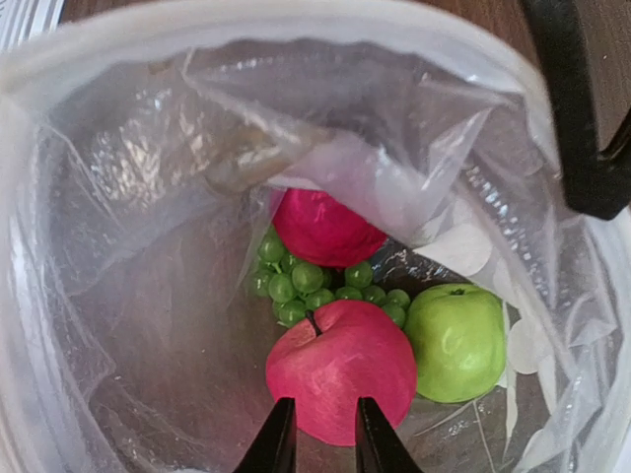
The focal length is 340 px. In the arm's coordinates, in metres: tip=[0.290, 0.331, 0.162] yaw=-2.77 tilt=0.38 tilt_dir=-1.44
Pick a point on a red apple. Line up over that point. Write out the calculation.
Red apple: at (320, 231)
Where the gripper would land: (314, 354)
Offset right in the image ≈ 0.006 m
Offset up in the image ≈ 0.052 m
Image right, in the arm's axes = (cos(yaw), sin(yaw)) = (cos(-2.77), sin(-2.77)) = (-0.932, -0.363)
Image up, in the arm's axes = (-sin(yaw), cos(yaw)) = (0.363, -0.932)
Move = offset right × image right + offset up × image up = 0.006 × (-0.932, -0.363) + 0.052 × (0.363, -0.932) = (0.013, -0.051) m
New position = tip + move = (0.290, 0.331) + (0.013, -0.051) = (0.303, 0.280) m
Length of the move = √(0.013² + (-0.051)²) = 0.053 m
Lined up to begin with (within 0.02 m)? 0.053 ≥ 0.02, so no
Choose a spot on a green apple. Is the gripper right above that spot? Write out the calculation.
Green apple: at (455, 324)
Where the gripper would land: (314, 354)
Offset right in the image ≈ 0.082 m
Offset up in the image ≈ -0.003 m
Image right, in the arm's axes = (cos(yaw), sin(yaw)) = (cos(-2.77), sin(-2.77)) = (-0.932, -0.363)
Image up, in the arm's axes = (-sin(yaw), cos(yaw)) = (0.363, -0.932)
Move = offset right × image right + offset up × image up = 0.082 × (-0.932, -0.363) + (-0.003) × (0.363, -0.932) = (-0.078, -0.027) m
New position = tip + move = (0.290, 0.331) + (-0.078, -0.027) = (0.212, 0.304) m
Length of the move = √((-0.078)² + (-0.027)²) = 0.083 m
Lined up (within 0.02 m)? 0.083 ≥ 0.02, so no
